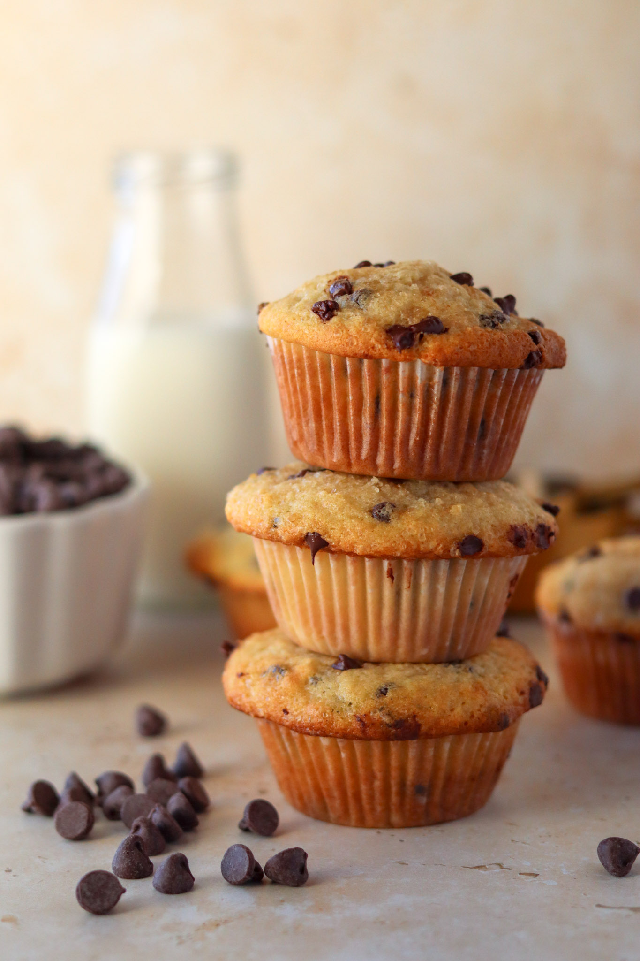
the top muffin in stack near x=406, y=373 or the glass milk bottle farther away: the glass milk bottle
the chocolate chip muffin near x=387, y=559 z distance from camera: 347 millimeters
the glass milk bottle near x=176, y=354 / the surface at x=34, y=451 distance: 76 millimeters
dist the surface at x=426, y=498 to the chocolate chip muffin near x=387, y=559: 17 millimeters
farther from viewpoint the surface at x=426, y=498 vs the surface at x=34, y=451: the surface at x=34, y=451
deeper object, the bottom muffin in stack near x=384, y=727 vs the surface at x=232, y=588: the surface at x=232, y=588
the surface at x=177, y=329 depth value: 541 millimeters
